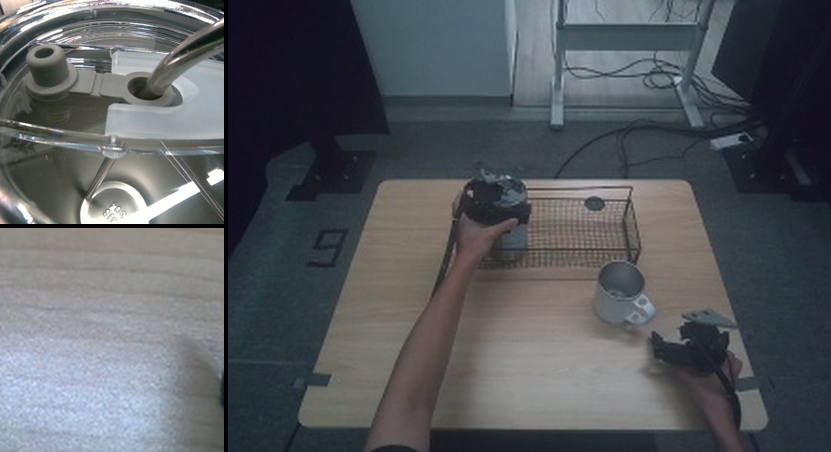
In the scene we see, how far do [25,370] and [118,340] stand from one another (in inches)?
0.88

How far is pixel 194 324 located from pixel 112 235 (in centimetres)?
2.8

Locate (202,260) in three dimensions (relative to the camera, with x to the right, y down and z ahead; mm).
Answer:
(21, -20, 126)

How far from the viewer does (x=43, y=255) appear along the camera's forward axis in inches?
4.54

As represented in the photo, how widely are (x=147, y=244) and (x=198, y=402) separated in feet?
0.128

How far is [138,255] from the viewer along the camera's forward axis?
0.122m

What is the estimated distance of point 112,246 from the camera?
12.1 centimetres

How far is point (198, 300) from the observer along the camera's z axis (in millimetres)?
121

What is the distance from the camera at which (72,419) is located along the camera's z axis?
10.3 cm

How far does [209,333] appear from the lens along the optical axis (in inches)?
4.68

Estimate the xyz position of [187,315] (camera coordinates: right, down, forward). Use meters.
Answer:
(0.016, -0.006, 0.119)

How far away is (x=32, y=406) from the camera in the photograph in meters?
0.102

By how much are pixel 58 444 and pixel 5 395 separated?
14 millimetres

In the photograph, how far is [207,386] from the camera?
0.374 ft

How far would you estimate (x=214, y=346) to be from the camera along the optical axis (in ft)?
0.387

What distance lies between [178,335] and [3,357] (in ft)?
0.130

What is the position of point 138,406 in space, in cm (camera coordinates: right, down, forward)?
(0.5, 1.4, 10.8)

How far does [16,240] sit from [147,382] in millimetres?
44
